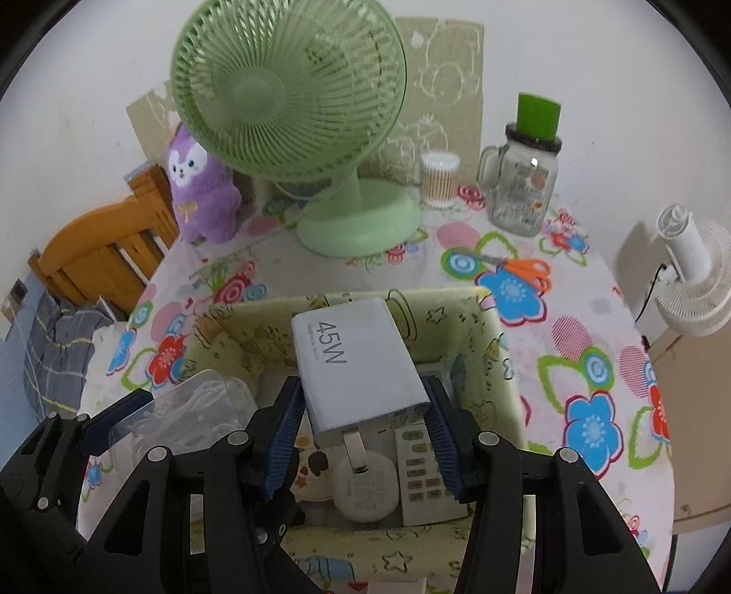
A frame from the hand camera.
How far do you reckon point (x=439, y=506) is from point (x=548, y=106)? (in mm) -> Straight line: 377 millimetres.
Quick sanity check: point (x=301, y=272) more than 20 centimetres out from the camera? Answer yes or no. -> yes
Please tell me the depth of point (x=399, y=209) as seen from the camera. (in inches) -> Roughly 13.8 inches.
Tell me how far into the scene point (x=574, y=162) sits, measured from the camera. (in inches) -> The depth is 13.6 inches.
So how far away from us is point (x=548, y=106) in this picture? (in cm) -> About 18.8 centimetres.
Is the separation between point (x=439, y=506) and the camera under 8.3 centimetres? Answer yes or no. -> no
